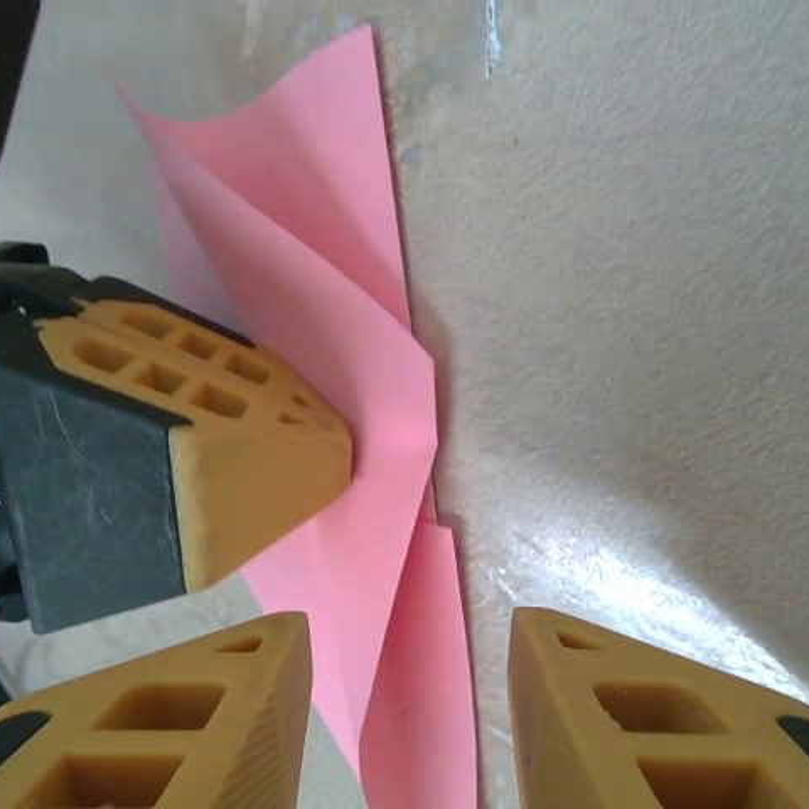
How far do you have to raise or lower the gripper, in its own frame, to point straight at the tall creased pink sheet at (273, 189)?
up by 4.7 centimeters
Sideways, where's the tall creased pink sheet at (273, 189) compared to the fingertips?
left by 3.3 centimeters
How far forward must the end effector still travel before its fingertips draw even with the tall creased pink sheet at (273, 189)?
9.2 centimeters
